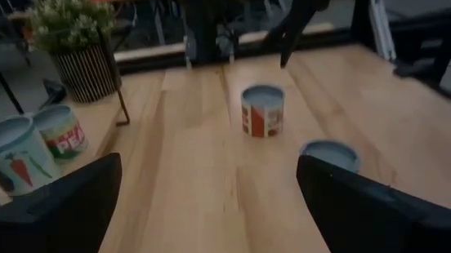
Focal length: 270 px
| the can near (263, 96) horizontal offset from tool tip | right by 98 millimetres |
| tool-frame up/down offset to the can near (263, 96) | down by 44 millimetres |
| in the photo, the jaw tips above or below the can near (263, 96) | below |
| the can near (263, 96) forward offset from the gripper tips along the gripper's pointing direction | 295 millimetres |
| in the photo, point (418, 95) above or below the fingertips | above |
